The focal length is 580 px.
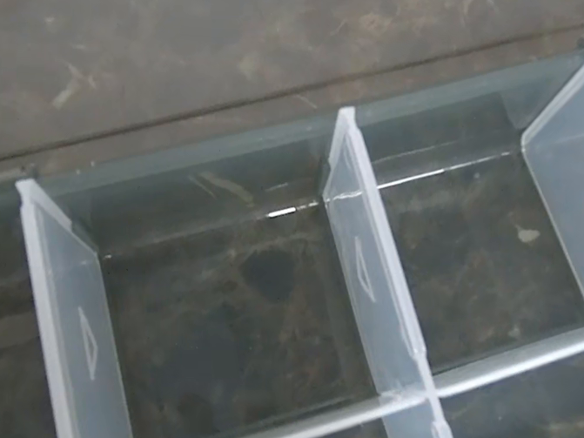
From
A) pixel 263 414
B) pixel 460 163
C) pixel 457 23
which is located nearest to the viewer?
pixel 263 414

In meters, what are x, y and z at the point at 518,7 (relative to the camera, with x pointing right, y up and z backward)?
(0.083, 0.072, -0.216)

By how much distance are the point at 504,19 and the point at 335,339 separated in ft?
0.413

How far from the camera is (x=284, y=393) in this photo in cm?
17.1

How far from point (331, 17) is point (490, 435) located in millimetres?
141

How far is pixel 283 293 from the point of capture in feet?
0.590

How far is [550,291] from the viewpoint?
0.597ft

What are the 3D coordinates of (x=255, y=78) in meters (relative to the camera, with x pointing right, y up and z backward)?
(-0.012, 0.044, -0.203)

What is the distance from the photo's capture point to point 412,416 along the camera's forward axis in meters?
0.132

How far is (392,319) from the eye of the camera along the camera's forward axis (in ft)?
0.429

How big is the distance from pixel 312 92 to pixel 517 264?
0.283ft

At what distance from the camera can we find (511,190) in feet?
0.627

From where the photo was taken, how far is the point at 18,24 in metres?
0.206

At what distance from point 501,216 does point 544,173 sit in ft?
0.059

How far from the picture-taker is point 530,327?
0.586 ft

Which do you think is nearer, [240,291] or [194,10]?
[240,291]

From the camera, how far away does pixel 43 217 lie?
13.3 centimetres

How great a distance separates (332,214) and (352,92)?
0.159 feet

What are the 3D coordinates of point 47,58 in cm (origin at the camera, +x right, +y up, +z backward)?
(-8.1, 4.9, -20.3)

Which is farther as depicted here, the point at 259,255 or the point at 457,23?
the point at 457,23

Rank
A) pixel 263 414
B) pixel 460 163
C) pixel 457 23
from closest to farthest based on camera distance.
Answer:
pixel 263 414 < pixel 460 163 < pixel 457 23
